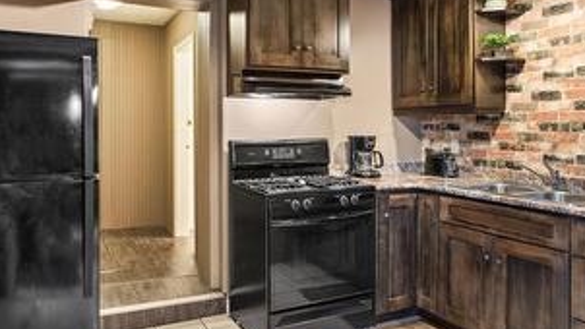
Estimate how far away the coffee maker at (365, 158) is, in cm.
367.0
